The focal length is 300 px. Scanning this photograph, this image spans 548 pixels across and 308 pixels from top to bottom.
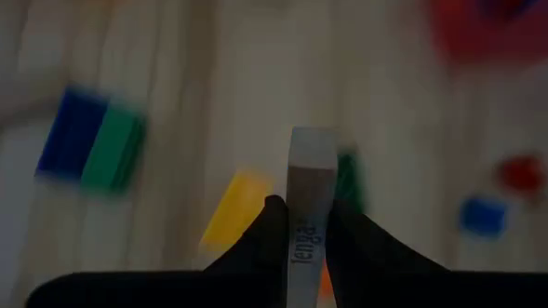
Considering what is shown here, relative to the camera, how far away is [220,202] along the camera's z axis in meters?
0.230

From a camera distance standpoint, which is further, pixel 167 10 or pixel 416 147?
pixel 416 147

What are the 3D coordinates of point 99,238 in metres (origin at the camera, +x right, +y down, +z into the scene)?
(-0.129, 0.063, 0.224)

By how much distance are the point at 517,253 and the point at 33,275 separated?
44.3 centimetres

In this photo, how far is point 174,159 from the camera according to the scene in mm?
246

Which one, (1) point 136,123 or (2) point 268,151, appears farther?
(2) point 268,151

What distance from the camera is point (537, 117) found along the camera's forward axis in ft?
1.159

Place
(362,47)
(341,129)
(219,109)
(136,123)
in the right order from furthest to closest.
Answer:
(362,47) → (341,129) → (219,109) → (136,123)

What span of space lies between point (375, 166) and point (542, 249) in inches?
8.86

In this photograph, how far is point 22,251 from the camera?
0.211 meters

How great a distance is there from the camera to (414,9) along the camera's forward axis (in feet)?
1.102

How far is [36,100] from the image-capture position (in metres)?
0.219

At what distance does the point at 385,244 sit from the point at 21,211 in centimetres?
25.2

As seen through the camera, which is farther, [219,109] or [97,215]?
[219,109]

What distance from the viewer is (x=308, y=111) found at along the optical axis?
0.927ft

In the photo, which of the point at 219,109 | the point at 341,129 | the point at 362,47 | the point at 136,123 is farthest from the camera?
the point at 362,47

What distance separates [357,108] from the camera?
296 millimetres

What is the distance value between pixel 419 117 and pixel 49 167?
12.76 inches

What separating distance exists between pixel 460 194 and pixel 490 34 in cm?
15.9

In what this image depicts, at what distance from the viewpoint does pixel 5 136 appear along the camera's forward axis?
0.727ft

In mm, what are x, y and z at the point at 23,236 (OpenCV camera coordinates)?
(-175, 58, 213)

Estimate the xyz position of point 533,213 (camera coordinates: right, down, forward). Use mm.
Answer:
(294, 67, 327)

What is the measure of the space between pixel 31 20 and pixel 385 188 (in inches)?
13.00
